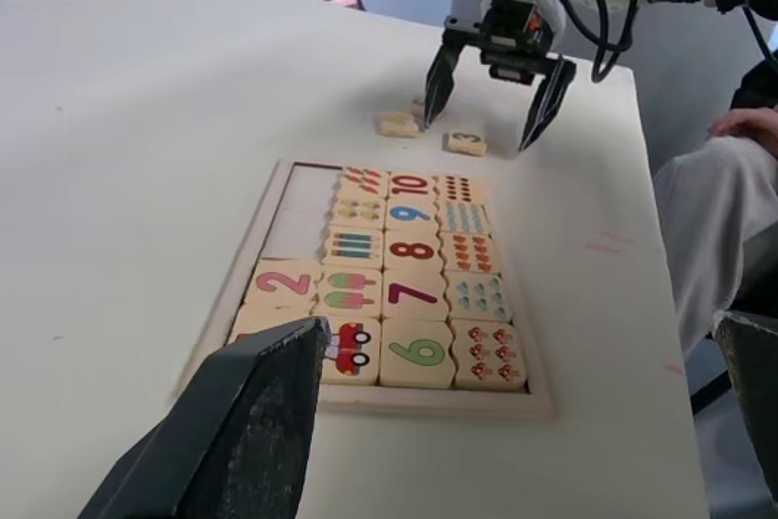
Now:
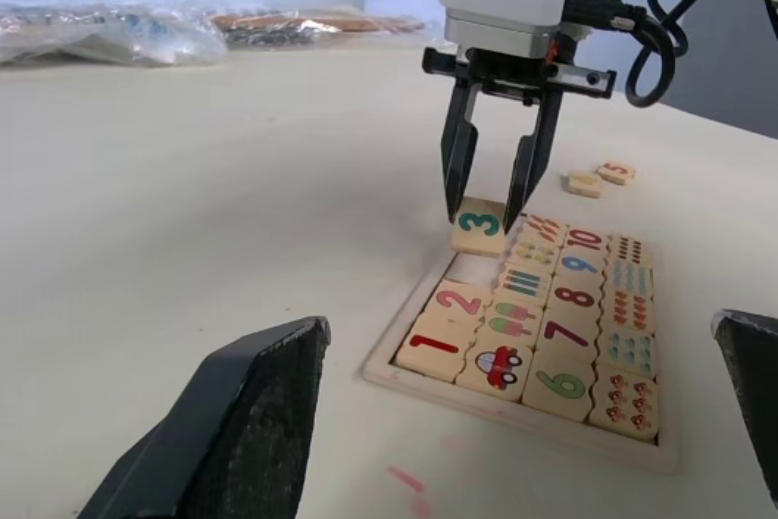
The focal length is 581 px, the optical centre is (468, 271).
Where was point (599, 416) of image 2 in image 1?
[465, 377]
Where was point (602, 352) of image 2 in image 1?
[453, 305]
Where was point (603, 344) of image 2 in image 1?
[453, 297]
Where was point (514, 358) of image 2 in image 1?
[360, 334]
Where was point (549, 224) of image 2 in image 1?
[368, 174]
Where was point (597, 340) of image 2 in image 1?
[446, 293]
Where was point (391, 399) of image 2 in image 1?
hidden
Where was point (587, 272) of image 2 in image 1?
[420, 221]
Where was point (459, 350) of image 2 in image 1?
hidden
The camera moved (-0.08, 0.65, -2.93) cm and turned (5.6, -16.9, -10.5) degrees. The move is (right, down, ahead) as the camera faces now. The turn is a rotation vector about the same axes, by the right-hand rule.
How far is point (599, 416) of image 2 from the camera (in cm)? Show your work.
In image 1: (465, 377)
Lens distortion: small
Without the rotation = (465, 377) rotated by (-5.6, 16.9, 10.5) degrees = (616, 456)
Shift in y = 456 − 416 = 40 px
Pixels from centre = 456 − 271 = 185 px
Depth = (focal length × move down − pixels from centre × move ahead) / shift = (581 × 0.65 − 185 × (-2.93)) / 40 = (377.65 − (-542.05)) / 40 = 919.7 / 40 = 23.0 cm
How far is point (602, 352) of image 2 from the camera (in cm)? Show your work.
In image 1: (453, 305)
Lens distortion: small
Without the rotation = (453, 305) rotated by (-5.6, 16.9, 10.5) degrees = (616, 378)
Shift in y = 378 − 352 = 26 px
Pixels from centre = 378 − 271 = 107 px
Depth = (focal length × move down − pixels from centre × move ahead) / shift = (581 × 0.65 − 107 × (-2.93)) / 26 = (377.65 − (-313.51)) / 26 = 691.16 / 26 = 26.6 cm
